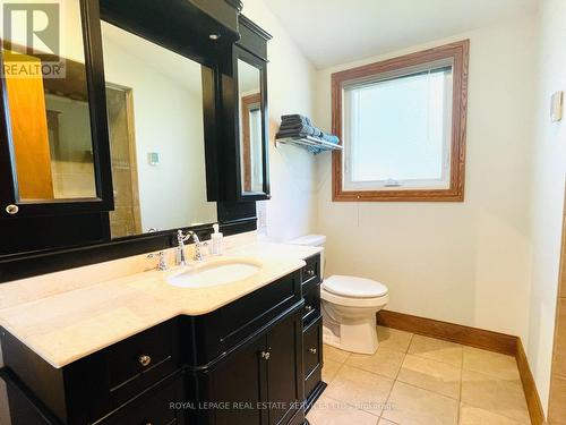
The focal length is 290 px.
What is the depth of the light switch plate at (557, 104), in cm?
123.5
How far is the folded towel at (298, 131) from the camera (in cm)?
189.7
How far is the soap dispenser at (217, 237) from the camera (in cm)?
144.9
